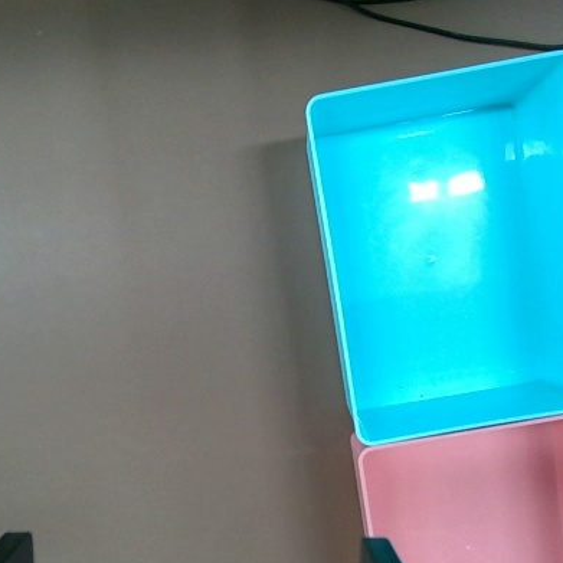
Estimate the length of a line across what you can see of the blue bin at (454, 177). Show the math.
Actual size ≈ 32.6 cm
Edges: (438, 73), (493, 423)
Apparent size = √((493 - 438)² + (423 - 73)²) = 354 px
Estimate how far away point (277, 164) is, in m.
0.59
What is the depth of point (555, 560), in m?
0.62
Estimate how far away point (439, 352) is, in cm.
60.9
